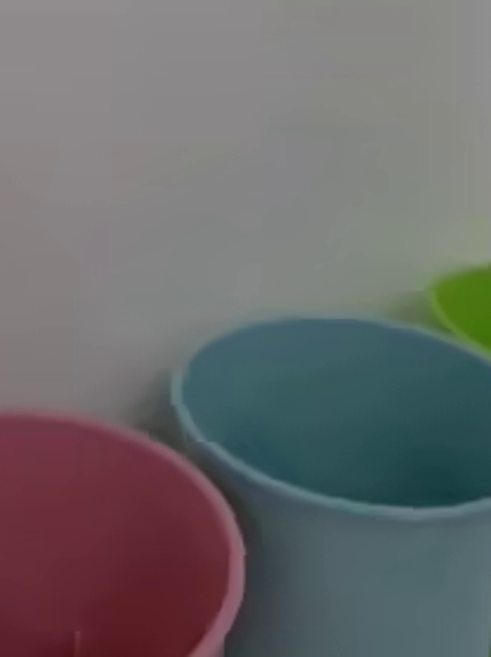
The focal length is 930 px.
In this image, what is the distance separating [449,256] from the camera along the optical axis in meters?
0.562

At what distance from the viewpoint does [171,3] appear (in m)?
0.376

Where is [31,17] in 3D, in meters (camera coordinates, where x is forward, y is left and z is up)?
(0.342, 0.080, 0.117)

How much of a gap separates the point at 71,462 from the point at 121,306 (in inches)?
3.26

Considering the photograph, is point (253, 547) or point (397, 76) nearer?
point (253, 547)

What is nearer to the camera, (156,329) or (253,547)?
(253,547)

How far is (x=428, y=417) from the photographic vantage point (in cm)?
46.5

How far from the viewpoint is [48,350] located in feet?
1.325

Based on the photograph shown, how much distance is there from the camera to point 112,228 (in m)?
0.399

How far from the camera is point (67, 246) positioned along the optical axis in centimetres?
38.9

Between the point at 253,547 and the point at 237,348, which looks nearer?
the point at 253,547

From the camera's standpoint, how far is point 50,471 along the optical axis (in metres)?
0.368

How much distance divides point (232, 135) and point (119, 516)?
0.176m

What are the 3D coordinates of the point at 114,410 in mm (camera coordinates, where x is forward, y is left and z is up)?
(443, 63, -39)

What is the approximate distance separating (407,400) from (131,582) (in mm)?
173

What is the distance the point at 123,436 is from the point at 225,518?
2.46 inches

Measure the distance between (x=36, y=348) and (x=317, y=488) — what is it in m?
0.174

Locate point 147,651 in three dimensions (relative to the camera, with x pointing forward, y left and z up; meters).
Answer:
(0.376, 0.040, -0.129)

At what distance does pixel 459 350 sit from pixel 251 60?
0.170 m

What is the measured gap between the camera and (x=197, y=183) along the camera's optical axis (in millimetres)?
419

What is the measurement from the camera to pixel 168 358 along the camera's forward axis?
45.1 cm
